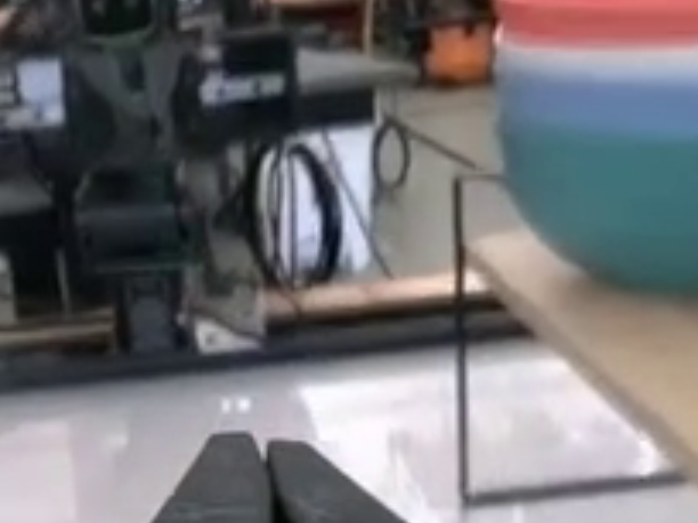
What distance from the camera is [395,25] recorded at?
19.425 feet

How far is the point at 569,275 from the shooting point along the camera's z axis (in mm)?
515

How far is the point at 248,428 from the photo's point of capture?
2.386 feet

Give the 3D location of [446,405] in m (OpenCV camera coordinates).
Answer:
(0.060, 0.095, 0.753)

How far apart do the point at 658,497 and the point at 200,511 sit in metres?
0.584

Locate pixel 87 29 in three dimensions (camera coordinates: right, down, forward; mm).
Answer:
(-146, -129, 607)

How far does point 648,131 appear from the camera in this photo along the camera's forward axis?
1.419 ft

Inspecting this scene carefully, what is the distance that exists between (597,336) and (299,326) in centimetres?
45.4

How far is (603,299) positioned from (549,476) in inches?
7.99

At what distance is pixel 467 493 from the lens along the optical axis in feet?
2.080

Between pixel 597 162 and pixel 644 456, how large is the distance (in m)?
0.285

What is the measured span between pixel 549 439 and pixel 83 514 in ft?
0.935

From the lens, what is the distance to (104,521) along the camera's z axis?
23.93 inches

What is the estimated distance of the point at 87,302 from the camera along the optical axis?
3.092 ft

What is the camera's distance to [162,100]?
57.3cm

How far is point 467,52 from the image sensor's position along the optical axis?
6.086 metres

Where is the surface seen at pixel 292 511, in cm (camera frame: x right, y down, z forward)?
(-0.5, 2.0, 8.8)
